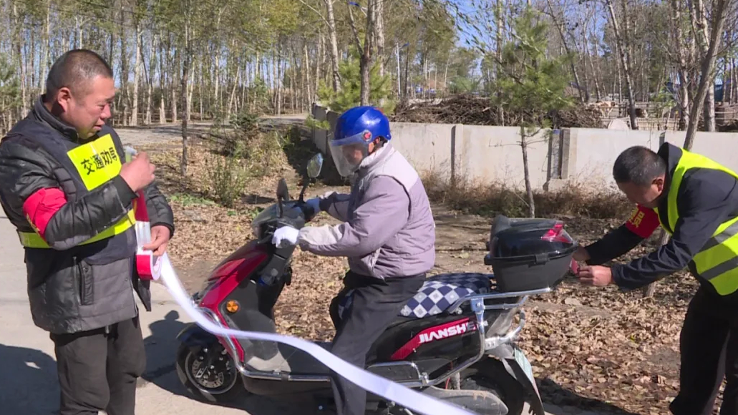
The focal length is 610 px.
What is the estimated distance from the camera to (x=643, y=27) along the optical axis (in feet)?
47.2

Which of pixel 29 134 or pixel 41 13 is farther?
pixel 41 13

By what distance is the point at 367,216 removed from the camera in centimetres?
292

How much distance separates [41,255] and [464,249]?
21.8 ft

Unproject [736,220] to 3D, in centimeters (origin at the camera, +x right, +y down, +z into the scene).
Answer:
(172, 6, 289)

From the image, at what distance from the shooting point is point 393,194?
2.97 m

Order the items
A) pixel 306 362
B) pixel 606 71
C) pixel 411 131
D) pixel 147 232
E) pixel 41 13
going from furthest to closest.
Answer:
pixel 606 71
pixel 41 13
pixel 411 131
pixel 306 362
pixel 147 232

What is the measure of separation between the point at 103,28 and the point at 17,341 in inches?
1182

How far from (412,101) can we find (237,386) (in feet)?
52.5

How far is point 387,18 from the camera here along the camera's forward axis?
53.8ft

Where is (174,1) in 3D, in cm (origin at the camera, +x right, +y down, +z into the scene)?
(-443, -468, 1394)

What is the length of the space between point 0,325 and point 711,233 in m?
5.09

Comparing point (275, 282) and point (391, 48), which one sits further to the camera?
point (391, 48)

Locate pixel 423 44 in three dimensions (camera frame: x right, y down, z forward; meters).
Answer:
(3.73, -11.16, 42.14)

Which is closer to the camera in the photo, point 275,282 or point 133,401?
point 133,401

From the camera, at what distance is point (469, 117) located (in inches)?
644

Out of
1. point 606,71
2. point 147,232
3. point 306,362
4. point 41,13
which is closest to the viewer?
point 147,232

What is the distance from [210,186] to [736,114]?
17369mm

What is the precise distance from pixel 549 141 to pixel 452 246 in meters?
4.36

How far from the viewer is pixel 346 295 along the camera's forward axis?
3.28 meters

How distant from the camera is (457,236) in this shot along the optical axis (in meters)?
9.46

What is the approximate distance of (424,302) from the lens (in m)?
3.17

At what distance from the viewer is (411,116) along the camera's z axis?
16.4m
